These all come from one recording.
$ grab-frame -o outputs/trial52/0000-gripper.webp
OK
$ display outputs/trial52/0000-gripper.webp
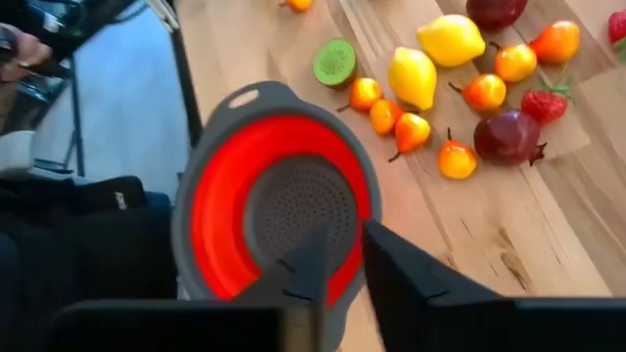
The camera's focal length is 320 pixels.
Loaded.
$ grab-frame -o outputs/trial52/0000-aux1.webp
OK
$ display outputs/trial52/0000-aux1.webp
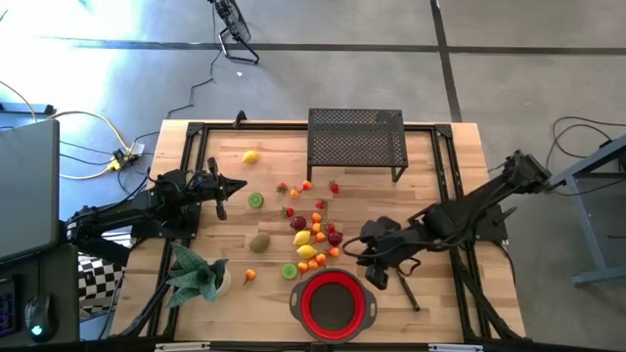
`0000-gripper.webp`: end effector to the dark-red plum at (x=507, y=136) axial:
5.6 inches
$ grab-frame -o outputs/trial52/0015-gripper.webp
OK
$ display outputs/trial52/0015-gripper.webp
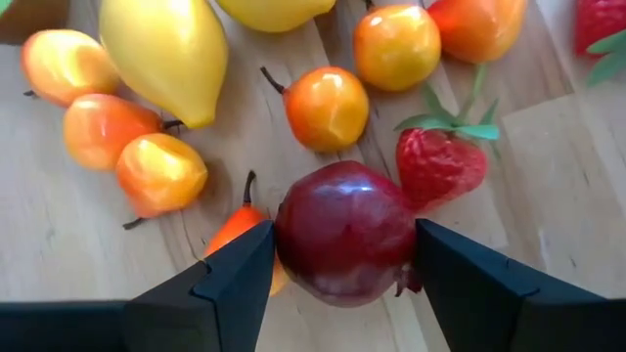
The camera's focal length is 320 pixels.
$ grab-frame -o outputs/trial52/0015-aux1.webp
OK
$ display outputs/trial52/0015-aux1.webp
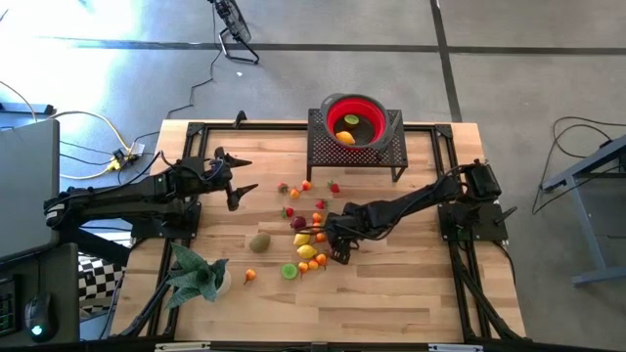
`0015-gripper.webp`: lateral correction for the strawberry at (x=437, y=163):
1.1 inches right
